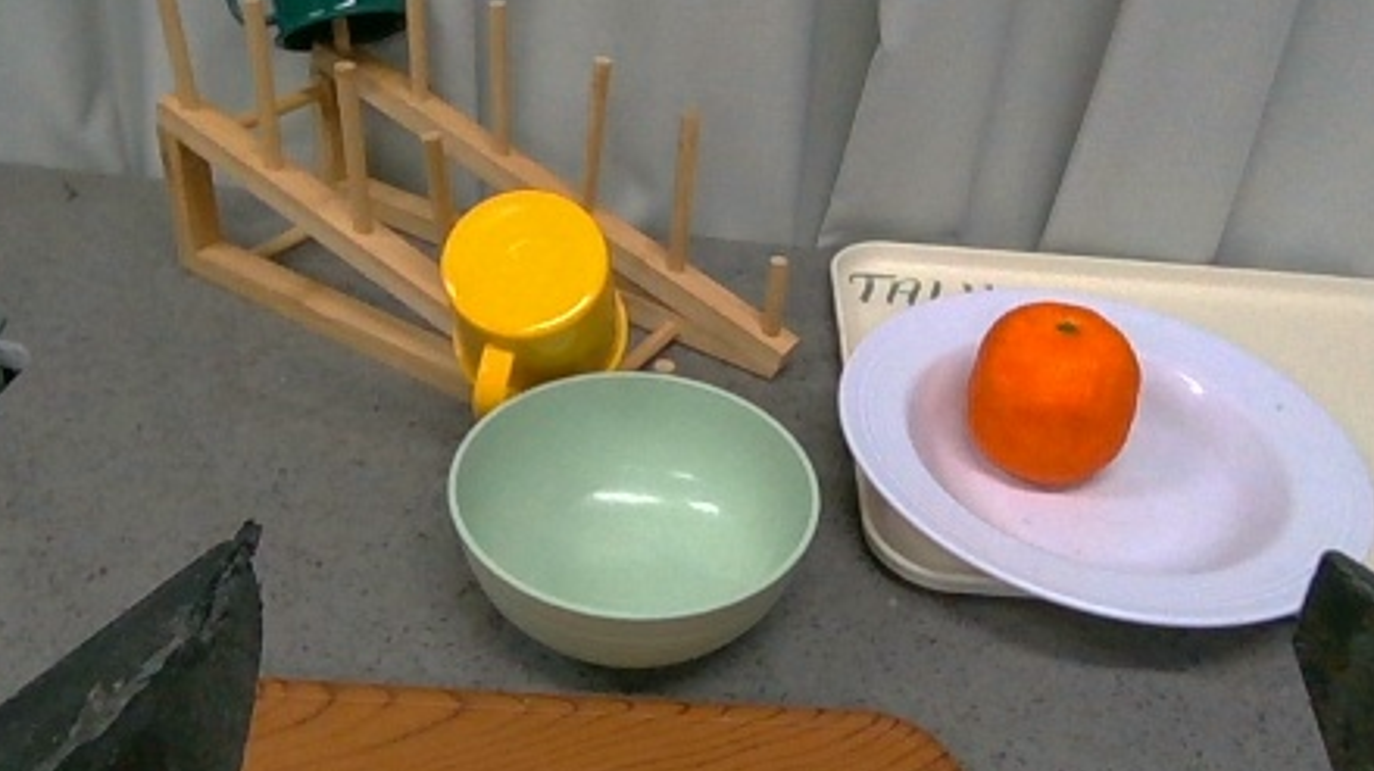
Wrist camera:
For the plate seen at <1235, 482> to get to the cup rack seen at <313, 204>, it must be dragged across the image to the left.
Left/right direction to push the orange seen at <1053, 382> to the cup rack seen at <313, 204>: left.
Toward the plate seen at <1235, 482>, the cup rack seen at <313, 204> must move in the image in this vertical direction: down.
